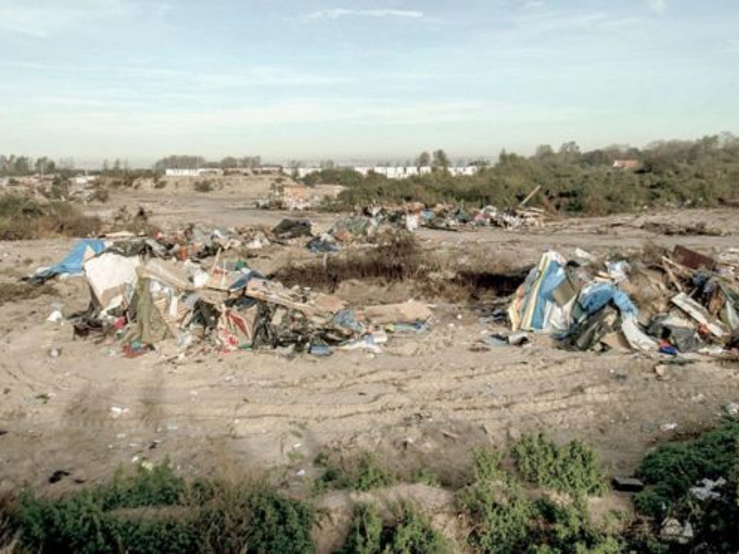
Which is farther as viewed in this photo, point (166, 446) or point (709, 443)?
point (166, 446)

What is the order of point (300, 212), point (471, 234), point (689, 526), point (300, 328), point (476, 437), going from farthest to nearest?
point (300, 212), point (471, 234), point (300, 328), point (476, 437), point (689, 526)

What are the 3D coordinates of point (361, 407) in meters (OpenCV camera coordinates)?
(-0.08, 1.31, 6.51)

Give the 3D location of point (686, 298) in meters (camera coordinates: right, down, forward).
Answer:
(4.28, 0.29, 8.49)

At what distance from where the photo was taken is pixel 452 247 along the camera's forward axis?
16.5m

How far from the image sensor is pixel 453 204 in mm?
26537

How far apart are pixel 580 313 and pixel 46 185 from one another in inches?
1627

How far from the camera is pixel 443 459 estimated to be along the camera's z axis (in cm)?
533

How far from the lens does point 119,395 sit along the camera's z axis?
7.13 meters

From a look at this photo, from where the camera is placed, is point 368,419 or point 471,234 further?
point 471,234

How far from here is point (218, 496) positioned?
12.4 ft

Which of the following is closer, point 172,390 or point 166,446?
point 166,446

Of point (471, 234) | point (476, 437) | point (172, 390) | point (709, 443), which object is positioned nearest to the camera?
point (709, 443)

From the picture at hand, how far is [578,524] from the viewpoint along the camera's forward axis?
3.59 metres

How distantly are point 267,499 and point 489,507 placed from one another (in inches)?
51.6

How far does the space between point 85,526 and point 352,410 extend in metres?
3.14

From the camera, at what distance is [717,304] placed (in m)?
8.31

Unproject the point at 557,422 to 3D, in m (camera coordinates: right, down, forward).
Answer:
(1.79, 1.38, 6.04)

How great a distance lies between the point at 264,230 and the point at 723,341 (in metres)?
14.1

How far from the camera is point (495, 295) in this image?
1111 centimetres

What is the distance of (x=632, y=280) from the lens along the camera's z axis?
894 cm

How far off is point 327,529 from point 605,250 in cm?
1321

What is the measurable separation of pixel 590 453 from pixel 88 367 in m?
6.06
